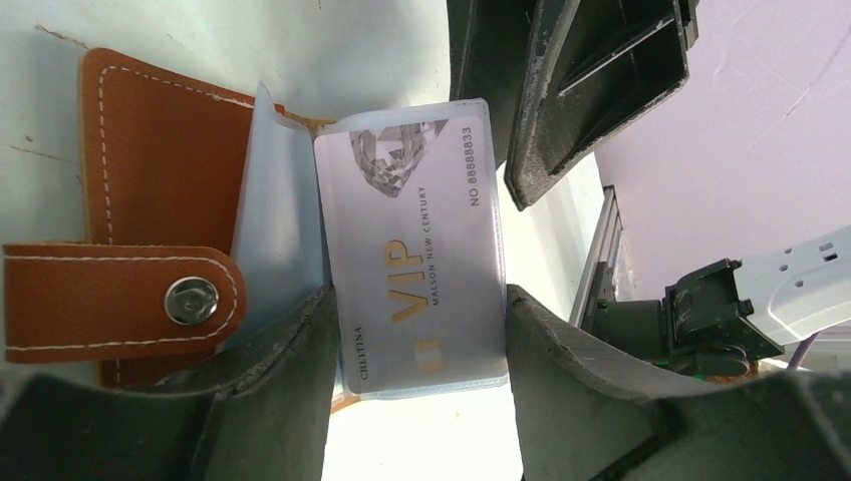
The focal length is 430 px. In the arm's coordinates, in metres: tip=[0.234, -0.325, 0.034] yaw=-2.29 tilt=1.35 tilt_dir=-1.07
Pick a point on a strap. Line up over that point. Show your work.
Strap: pixel (86, 315)
Going straight down, the gripper lands at: (423, 293)
Offset right in the picture ≈ -0.092 m
Offset up in the picture ≈ -0.015 m
Picture right, in the arm's axes = (cos(yaw), sin(yaw)) = (cos(-2.29), sin(-2.29)) = (-0.659, -0.752)
Picture up, in the arm's axes = (-sin(yaw), cos(yaw)) = (0.752, -0.659)
Move = offset right × picture right + offset up × picture up = -0.092 × (-0.659, -0.752) + (-0.015) × (0.752, -0.659) = (0.049, 0.079) m
New position = tip + move = (0.234, -0.325) + (0.049, 0.079) = (0.283, -0.246) m
Distance to move = √(0.049² + 0.079²) = 0.093 m
Lined up before moving (within 0.02 m)? 0.093 ≥ 0.02, so no
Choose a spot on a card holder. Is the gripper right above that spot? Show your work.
Card holder: pixel (164, 122)
Going straight down, the gripper lands at: (423, 293)
Offset right in the picture ≈ -0.080 m
Offset up in the picture ≈ 0.035 m
Picture right, in the arm's axes = (cos(yaw), sin(yaw)) = (cos(-2.29), sin(-2.29)) = (-0.659, -0.752)
Picture up, in the arm's axes = (-sin(yaw), cos(yaw)) = (0.752, -0.659)
Move = offset right × picture right + offset up × picture up = -0.080 × (-0.659, -0.752) + 0.035 × (0.752, -0.659) = (0.079, 0.037) m
New position = tip + move = (0.234, -0.325) + (0.079, 0.037) = (0.313, -0.288) m
Distance to move = √(0.079² + 0.037²) = 0.087 m
Lined up (within 0.02 m)? 0.087 ≥ 0.02, so no
